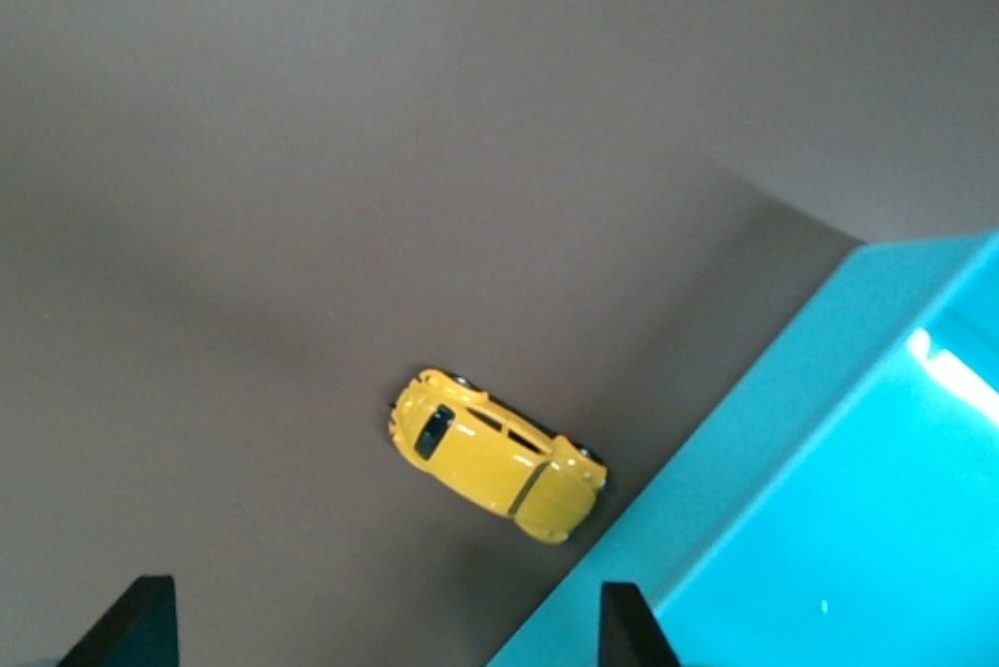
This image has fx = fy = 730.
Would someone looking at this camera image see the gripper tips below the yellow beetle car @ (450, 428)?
Yes.
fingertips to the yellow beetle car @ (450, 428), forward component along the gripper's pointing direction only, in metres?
About 0.158 m.
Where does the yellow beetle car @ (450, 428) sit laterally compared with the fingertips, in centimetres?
Right 1.7 cm.
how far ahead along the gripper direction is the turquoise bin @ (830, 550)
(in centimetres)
About 18.1 cm.
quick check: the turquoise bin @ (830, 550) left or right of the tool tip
Right.
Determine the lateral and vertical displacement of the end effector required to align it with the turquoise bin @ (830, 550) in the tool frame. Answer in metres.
Right 0.204 m; down 0.069 m.
